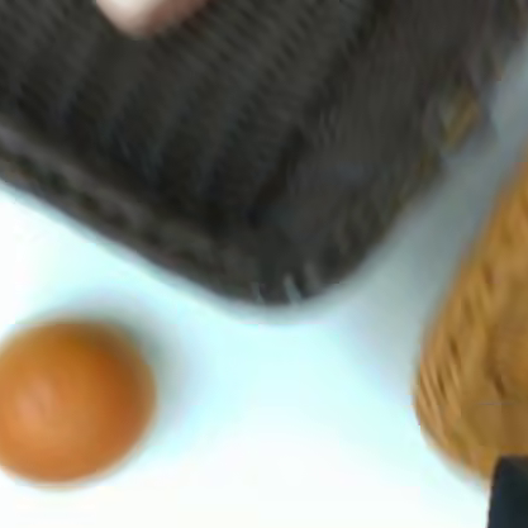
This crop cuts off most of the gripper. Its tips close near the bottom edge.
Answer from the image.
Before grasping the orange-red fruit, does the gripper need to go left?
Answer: yes
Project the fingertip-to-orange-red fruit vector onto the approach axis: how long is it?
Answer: Roughly 12.8cm ahead of the tips.
